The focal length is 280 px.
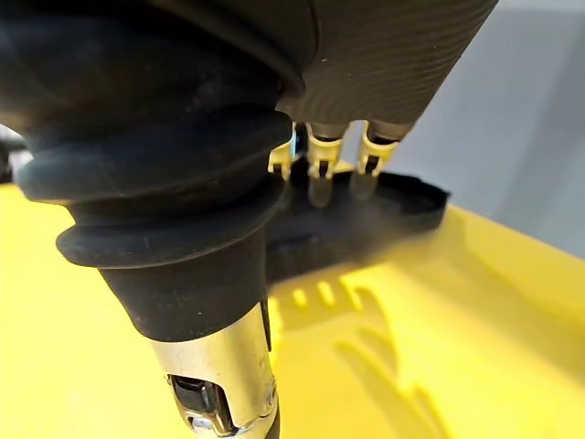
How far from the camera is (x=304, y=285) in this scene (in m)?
0.23

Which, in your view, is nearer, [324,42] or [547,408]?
[324,42]

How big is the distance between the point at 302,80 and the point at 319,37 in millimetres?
10

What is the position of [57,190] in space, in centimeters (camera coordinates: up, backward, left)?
(0.7, -5.1, 4.3)

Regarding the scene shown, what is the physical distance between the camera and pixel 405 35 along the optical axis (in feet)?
0.20

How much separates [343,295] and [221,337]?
0.555 ft

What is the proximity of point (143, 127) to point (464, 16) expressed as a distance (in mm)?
74

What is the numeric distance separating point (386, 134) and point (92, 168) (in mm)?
105

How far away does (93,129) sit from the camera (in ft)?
0.16

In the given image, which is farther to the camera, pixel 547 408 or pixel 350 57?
pixel 547 408

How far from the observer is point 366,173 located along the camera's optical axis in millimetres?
155

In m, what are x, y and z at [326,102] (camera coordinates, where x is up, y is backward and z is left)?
(0.040, -0.086, -0.013)

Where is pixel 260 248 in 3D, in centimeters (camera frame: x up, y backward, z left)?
(-0.5, -7.4, 0.7)

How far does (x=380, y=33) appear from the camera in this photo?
60 millimetres

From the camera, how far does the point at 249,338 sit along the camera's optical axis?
79 mm

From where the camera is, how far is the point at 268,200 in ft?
0.22

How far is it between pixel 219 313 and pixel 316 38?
6.9 centimetres

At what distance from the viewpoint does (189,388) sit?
0.249ft

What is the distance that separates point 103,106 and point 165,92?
0.033 ft

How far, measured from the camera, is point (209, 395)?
77 mm

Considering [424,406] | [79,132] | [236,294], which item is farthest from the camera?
[424,406]

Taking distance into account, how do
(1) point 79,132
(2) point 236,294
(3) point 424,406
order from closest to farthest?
(1) point 79,132 → (2) point 236,294 → (3) point 424,406

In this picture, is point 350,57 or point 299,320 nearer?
point 350,57
